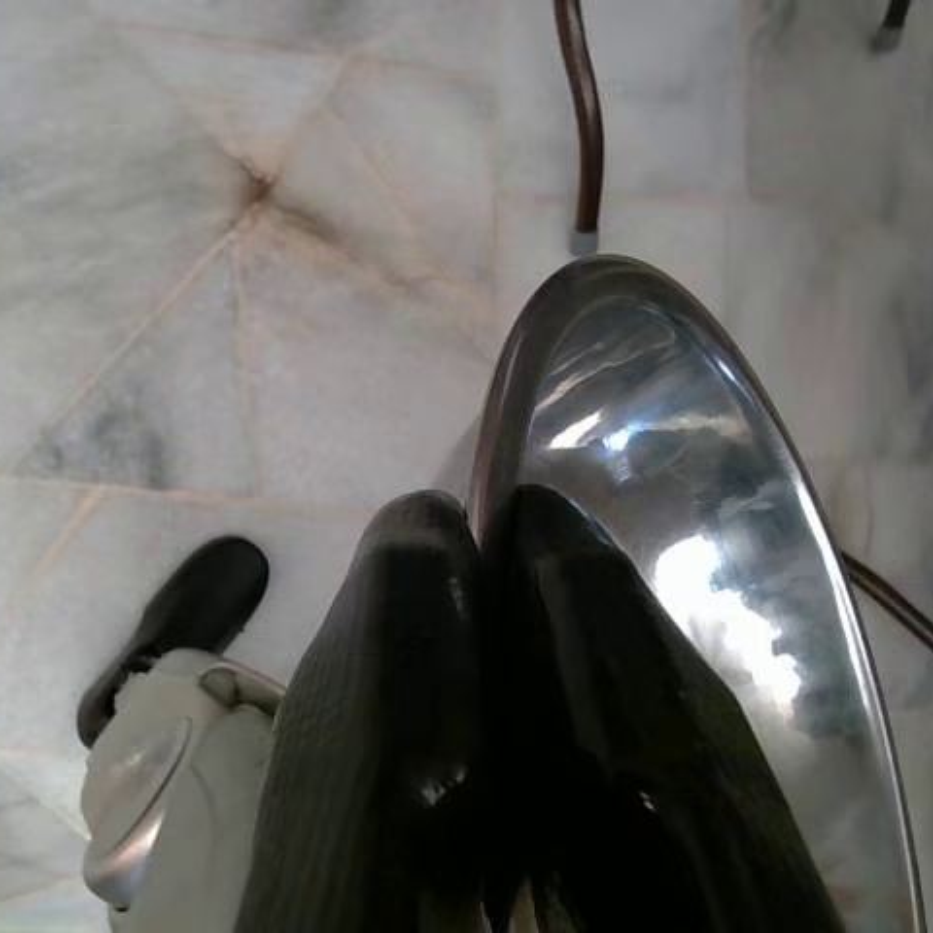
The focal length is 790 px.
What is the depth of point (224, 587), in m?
0.61
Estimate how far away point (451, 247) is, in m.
0.71
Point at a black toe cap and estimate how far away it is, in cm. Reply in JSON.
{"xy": [179, 613], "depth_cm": 58.6}
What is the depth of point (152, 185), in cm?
63.3
